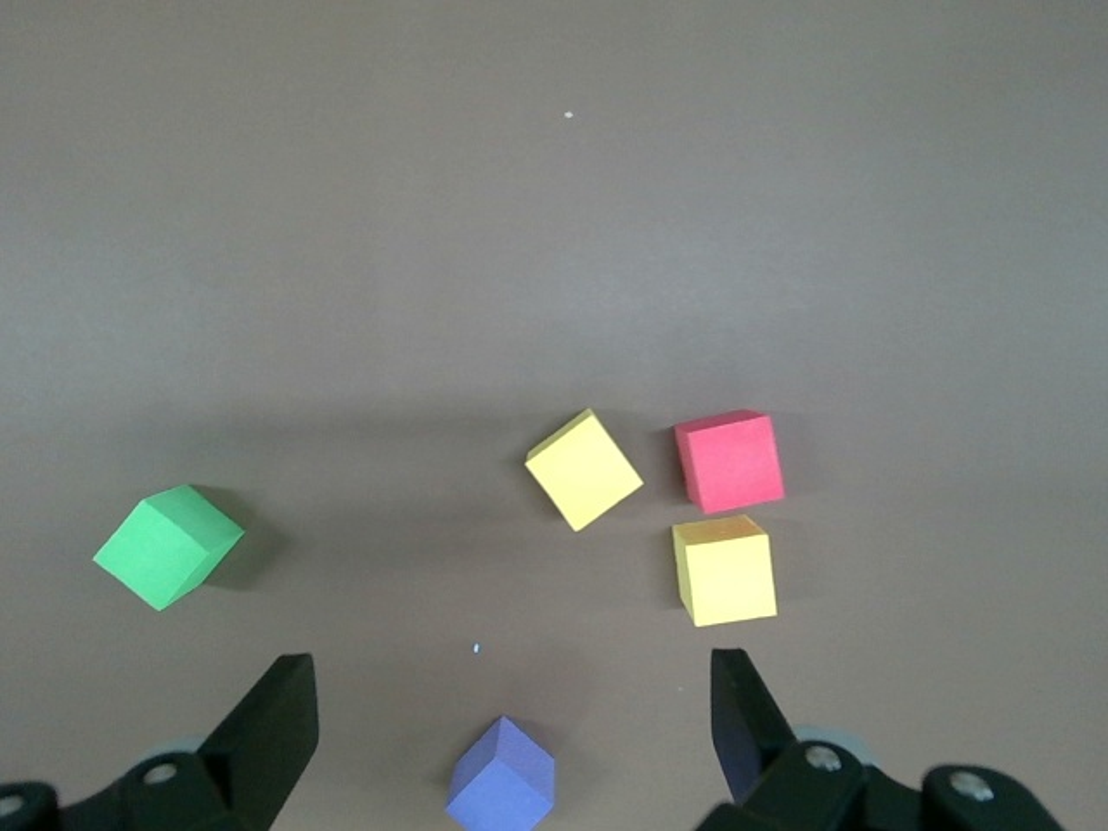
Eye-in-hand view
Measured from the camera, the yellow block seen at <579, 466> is 47 cm away.
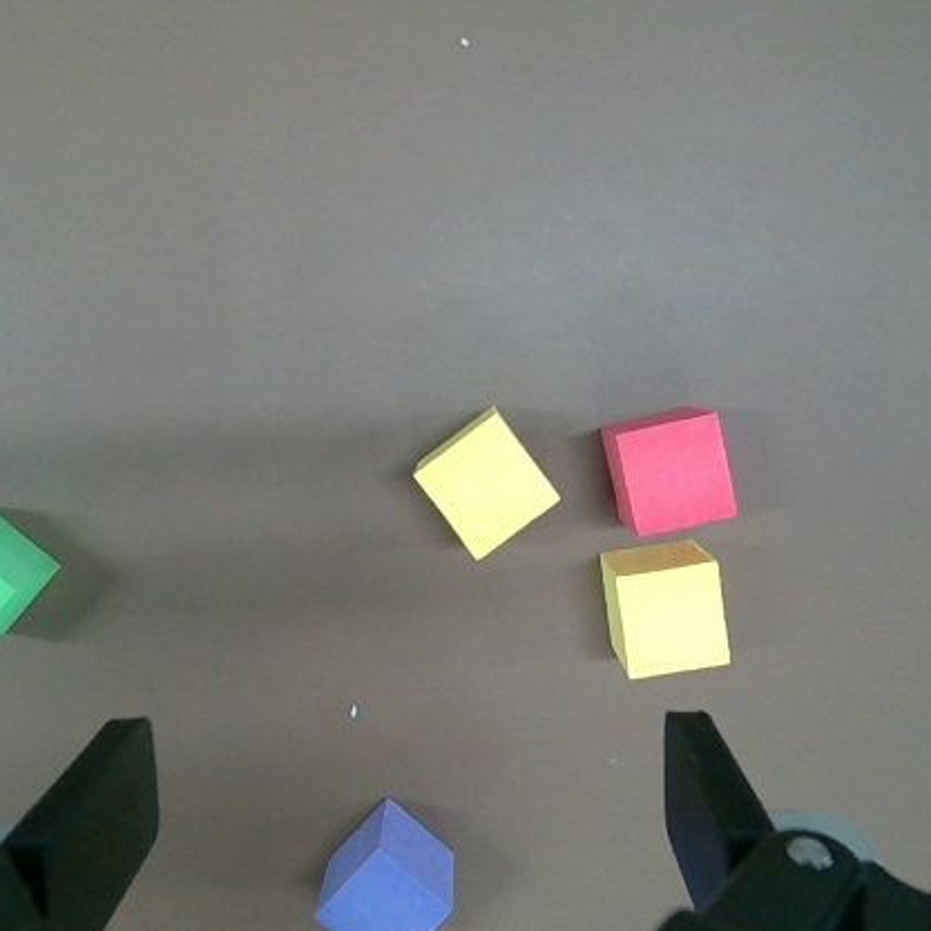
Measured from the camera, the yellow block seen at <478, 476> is 49 cm away.
